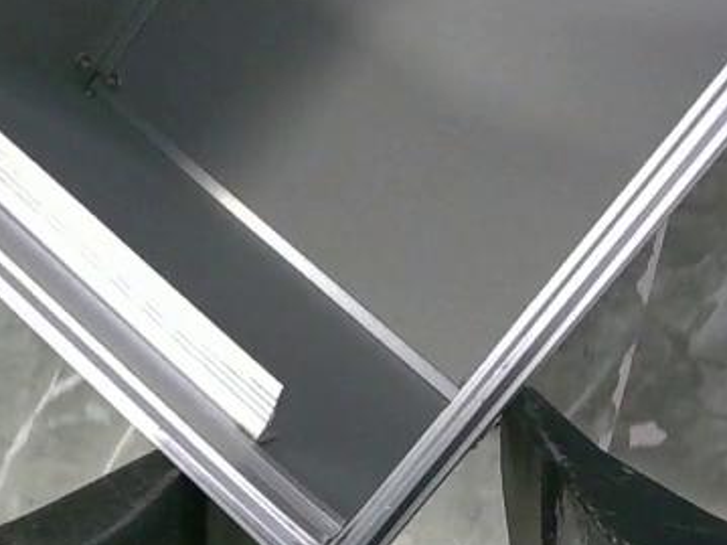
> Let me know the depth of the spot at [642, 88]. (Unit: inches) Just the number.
7.7
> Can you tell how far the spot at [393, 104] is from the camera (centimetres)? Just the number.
21.3
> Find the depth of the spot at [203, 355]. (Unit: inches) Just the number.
4.3
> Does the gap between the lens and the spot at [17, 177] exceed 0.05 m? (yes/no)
Yes
